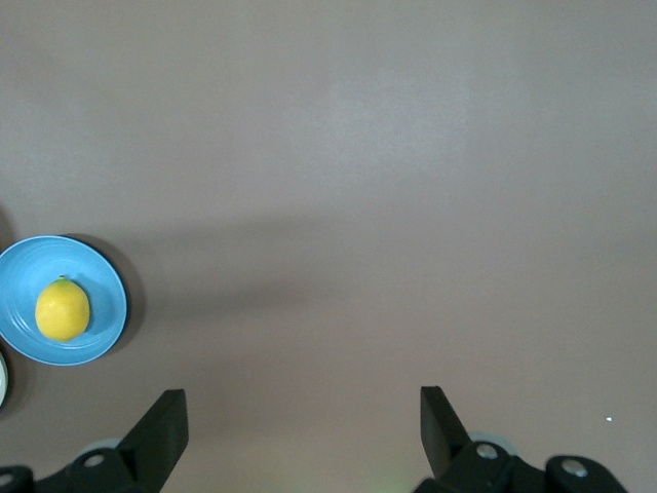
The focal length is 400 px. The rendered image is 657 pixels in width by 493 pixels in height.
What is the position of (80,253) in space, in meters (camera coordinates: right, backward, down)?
(-0.362, -0.570, 0.007)

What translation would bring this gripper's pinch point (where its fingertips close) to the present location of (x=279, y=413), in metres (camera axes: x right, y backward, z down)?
(-0.072, -0.479, 0.208)

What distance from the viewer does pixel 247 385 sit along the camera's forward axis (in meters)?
0.63

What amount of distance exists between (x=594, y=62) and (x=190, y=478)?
2.935 feet

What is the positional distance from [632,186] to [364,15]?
18.36 inches

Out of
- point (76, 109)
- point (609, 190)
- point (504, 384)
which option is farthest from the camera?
point (504, 384)

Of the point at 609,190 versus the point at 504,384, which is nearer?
the point at 609,190

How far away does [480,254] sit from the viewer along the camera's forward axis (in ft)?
1.98

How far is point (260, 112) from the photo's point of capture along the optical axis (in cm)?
55.6

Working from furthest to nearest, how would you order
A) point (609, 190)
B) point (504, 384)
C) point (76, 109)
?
point (504, 384)
point (609, 190)
point (76, 109)

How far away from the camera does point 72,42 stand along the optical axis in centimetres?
53.2

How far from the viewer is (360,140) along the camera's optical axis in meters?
0.57

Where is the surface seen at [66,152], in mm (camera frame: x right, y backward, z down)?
(-376, -558, -136)

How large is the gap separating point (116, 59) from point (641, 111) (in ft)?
2.44

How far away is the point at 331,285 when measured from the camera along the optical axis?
0.60m

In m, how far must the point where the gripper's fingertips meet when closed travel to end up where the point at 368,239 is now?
0.44

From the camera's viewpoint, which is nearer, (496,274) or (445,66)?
(445,66)

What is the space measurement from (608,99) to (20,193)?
0.86 m

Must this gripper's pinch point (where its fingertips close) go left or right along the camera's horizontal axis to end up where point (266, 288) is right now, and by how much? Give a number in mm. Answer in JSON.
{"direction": "left", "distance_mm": 87}

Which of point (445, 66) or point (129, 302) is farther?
point (129, 302)

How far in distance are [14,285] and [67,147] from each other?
217 mm

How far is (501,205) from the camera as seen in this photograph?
589 millimetres

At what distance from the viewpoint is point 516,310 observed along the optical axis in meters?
0.62

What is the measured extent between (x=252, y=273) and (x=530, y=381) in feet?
1.58

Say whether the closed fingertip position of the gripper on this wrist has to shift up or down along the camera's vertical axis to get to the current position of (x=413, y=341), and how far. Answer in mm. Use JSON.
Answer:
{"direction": "down", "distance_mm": 87}

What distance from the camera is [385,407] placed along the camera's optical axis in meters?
0.65

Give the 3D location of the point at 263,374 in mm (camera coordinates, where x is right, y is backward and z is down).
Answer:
(-107, -629, 200)
